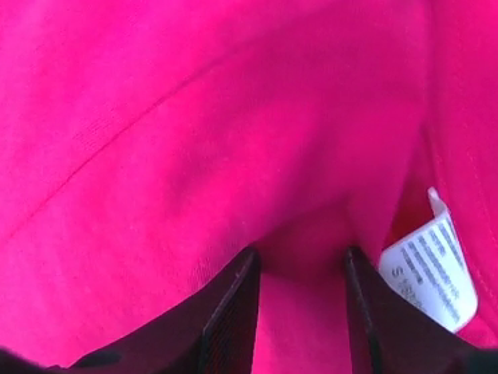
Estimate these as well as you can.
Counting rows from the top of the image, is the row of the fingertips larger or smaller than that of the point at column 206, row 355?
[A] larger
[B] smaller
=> B
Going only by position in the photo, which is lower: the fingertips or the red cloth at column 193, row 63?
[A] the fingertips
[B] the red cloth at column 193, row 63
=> A
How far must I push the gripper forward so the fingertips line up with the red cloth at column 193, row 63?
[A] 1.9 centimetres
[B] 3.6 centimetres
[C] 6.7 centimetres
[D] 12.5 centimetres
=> B
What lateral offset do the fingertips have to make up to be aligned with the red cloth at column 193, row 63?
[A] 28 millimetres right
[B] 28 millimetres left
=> B
